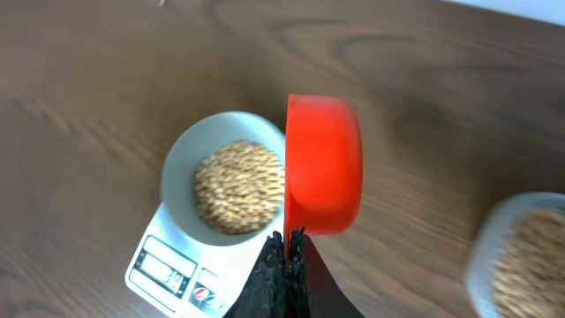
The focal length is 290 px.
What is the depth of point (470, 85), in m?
0.317
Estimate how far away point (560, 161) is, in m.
0.281
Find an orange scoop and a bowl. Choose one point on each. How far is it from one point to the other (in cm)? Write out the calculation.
Orange scoop: at (324, 151), depth ≈ 10.2 cm
Bowl: at (228, 127), depth ≈ 27.7 cm
Difference across the image ≈ 7.1 cm
Depth difference = 27.7 − 10.2 = 17.5 cm
Total distance = √(difference across the image² + depth difference²) = √(7.1² + 17.5²) = 18.9 cm
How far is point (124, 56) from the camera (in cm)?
41.9
